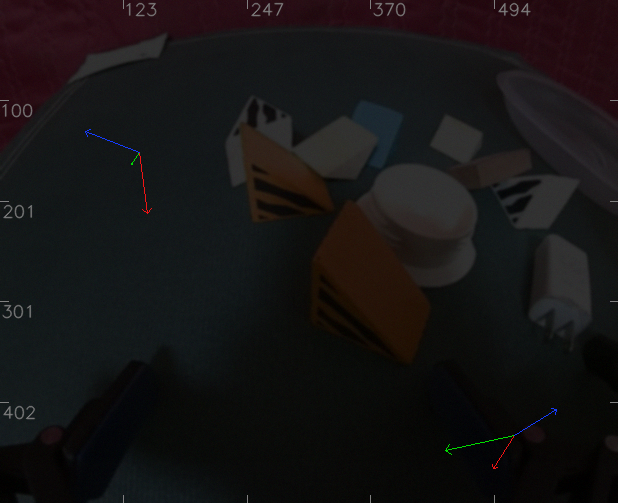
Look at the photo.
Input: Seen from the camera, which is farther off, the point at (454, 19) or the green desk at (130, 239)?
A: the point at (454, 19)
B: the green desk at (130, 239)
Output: A
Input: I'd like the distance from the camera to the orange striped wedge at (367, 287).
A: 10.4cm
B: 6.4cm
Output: A
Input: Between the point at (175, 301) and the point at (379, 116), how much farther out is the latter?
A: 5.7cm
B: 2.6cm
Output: A
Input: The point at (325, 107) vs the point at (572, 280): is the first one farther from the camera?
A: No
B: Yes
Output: B
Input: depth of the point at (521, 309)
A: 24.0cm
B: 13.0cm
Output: B
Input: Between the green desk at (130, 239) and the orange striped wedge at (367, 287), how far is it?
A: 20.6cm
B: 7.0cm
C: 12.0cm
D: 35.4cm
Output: C
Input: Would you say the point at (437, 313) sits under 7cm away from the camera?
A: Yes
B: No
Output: B
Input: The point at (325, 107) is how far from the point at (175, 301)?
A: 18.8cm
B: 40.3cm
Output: A
